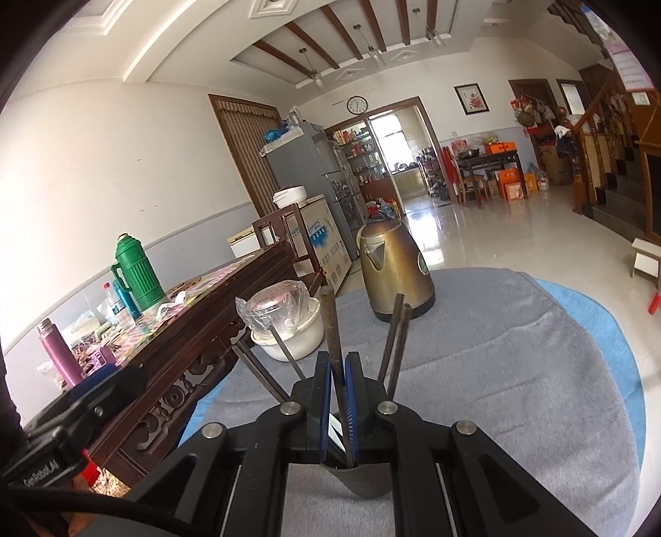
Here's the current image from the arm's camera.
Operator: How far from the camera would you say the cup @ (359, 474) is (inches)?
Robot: 7.4
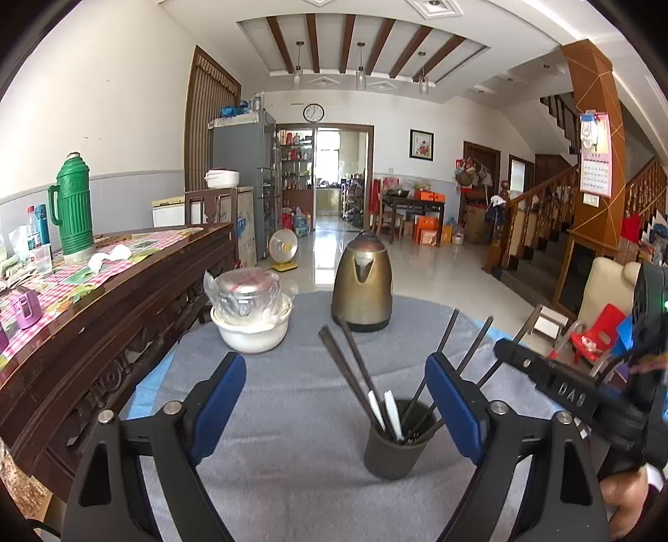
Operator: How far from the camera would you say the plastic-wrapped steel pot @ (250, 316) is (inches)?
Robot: 18.1
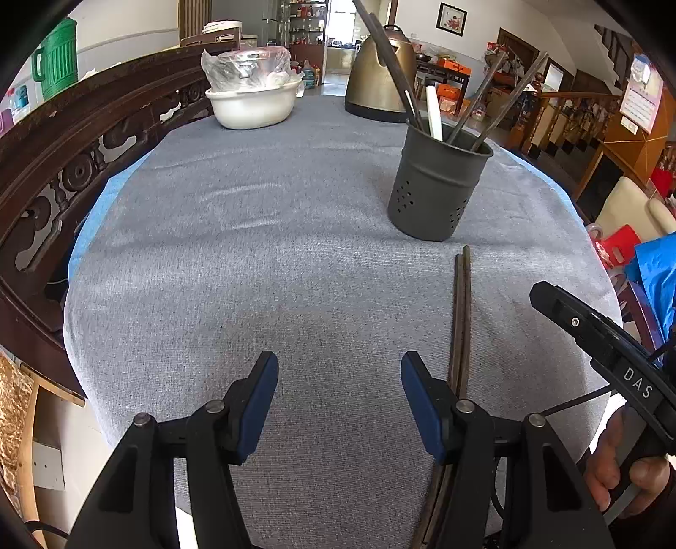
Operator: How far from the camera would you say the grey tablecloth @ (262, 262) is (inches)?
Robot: 7.8
